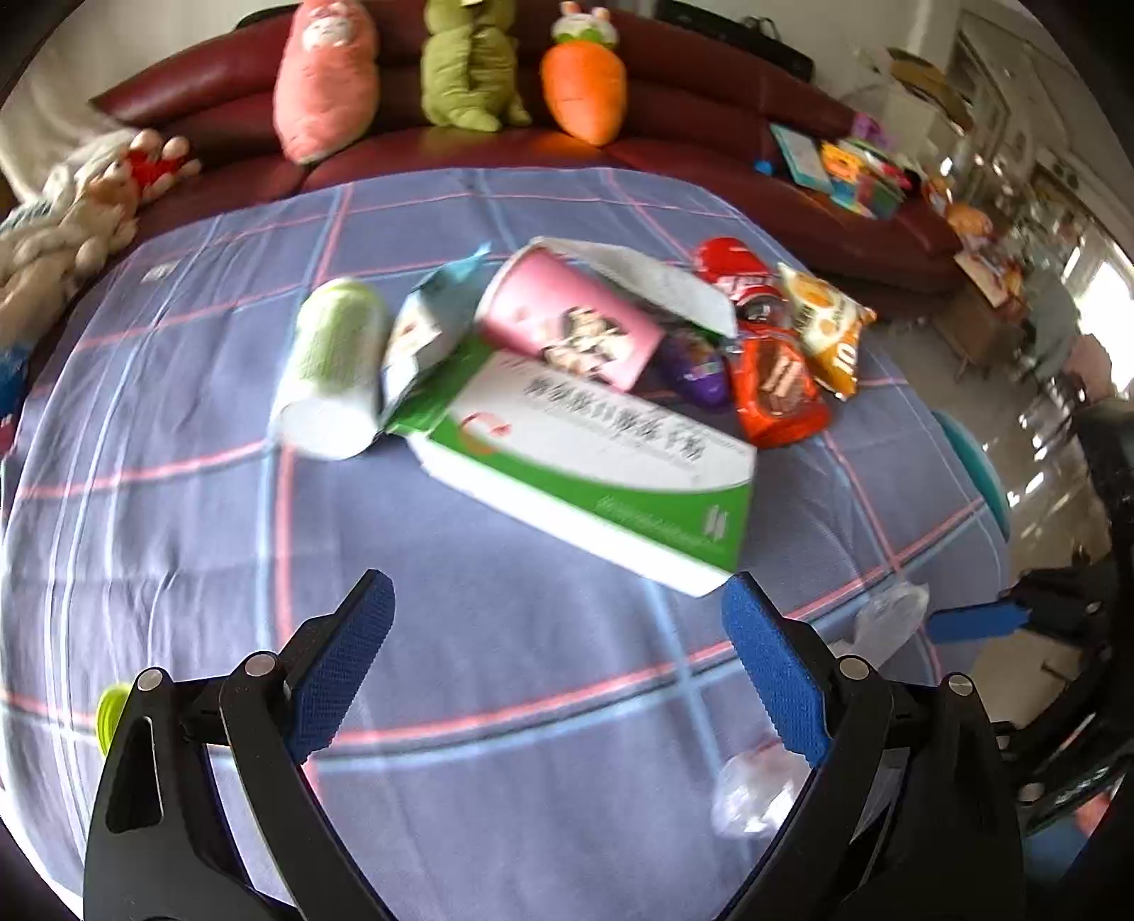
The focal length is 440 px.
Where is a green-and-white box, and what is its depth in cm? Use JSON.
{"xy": [608, 471], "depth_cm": 17.8}
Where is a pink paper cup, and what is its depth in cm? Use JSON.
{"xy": [541, 308], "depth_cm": 20.7}
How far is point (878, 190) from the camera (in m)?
1.09
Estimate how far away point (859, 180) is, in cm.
106.3
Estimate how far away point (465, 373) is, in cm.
19.8
